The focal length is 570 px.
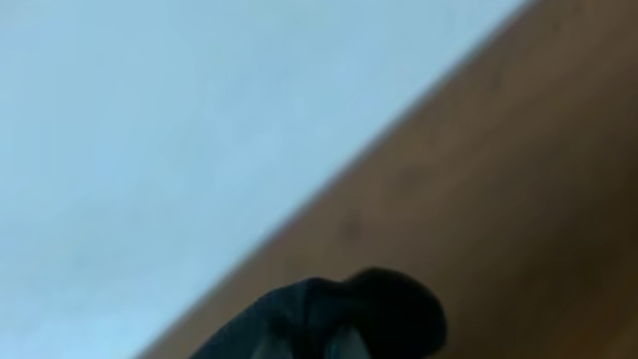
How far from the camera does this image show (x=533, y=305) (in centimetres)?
37.7

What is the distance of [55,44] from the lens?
0.46m

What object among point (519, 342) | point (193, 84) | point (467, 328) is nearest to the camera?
point (519, 342)

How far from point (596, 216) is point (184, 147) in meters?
0.36

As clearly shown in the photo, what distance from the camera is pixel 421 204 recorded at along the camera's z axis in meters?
0.49

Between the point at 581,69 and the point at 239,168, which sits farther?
the point at 239,168

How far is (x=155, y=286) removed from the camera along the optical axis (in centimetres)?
66.4

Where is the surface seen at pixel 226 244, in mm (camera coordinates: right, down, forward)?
(-103, 72, 640)

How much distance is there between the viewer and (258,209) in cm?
61.5

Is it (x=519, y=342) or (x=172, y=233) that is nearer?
(x=519, y=342)

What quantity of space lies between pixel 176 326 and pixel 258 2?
0.42 meters

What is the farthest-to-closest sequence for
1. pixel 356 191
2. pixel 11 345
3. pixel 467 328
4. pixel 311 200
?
pixel 11 345 > pixel 311 200 > pixel 356 191 > pixel 467 328

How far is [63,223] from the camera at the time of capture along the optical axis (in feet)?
1.91

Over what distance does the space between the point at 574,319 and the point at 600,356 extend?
0.087 feet

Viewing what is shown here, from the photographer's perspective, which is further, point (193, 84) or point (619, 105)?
point (193, 84)

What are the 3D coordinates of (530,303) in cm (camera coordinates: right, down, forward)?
(13.9, 8.2, 38.0)

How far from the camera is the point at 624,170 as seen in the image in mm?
372

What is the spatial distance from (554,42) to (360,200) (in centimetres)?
22.3

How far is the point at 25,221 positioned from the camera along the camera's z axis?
57.3cm

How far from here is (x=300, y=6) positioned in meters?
0.48

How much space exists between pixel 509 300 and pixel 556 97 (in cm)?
16.2

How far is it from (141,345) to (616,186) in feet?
1.93

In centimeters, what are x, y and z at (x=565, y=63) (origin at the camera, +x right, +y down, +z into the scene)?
(19.5, -9.2, 44.6)
